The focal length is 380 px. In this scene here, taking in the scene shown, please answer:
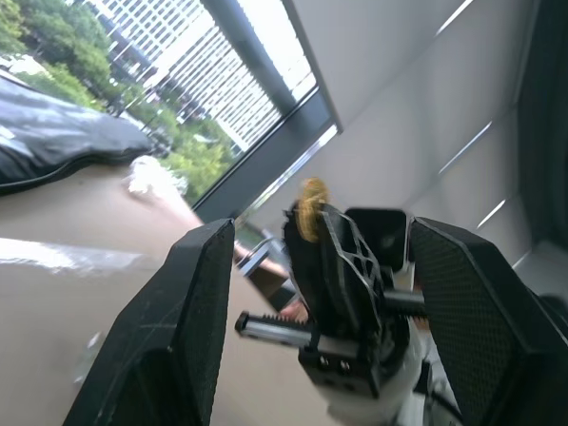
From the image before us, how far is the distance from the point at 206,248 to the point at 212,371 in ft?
0.08

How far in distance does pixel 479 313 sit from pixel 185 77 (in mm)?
1616

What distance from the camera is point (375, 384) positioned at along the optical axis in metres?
0.17

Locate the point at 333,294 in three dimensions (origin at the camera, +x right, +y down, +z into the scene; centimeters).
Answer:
(1.9, 3.2, 14.7)

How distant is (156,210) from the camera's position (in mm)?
673

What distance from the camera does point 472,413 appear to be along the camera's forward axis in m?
0.07

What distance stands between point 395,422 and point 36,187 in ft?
1.39

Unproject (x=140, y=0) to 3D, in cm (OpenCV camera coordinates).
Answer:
(-49.7, -73.8, 128.4)

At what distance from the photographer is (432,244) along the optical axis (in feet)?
0.30

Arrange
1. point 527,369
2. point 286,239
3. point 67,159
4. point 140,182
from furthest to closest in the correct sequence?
point 140,182
point 67,159
point 286,239
point 527,369

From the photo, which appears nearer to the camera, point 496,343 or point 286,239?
point 496,343

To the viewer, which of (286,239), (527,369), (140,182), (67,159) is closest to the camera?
(527,369)

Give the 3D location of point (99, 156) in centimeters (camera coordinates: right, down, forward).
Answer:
(-27.9, -8.6, 56.8)

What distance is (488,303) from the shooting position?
0.07 m

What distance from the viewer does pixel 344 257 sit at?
136 mm

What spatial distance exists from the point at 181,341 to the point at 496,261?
6.0 cm

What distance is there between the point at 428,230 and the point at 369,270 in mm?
60

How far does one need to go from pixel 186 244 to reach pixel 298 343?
10.7cm

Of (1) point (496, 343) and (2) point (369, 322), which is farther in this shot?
(2) point (369, 322)

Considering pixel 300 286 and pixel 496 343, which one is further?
pixel 300 286

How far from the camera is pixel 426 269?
0.10m

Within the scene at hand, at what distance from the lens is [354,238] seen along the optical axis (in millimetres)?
146

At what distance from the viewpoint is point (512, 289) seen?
0.215 ft
